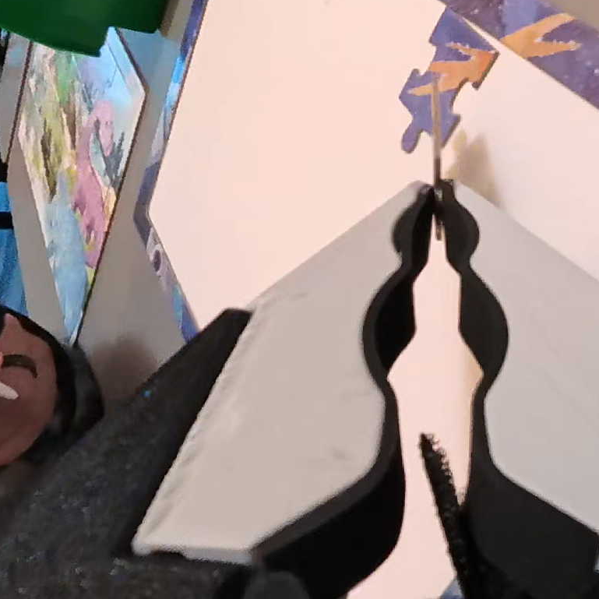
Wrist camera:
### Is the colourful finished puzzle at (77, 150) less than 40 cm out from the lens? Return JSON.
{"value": false}

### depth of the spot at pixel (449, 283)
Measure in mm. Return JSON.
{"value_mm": 173}

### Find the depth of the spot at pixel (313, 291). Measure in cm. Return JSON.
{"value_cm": 10.1}

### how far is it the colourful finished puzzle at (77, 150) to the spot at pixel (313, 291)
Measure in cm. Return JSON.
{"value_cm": 45.2}

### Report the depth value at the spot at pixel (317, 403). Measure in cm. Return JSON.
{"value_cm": 8.2}

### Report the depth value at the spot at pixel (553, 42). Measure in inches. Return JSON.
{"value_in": 5.5}

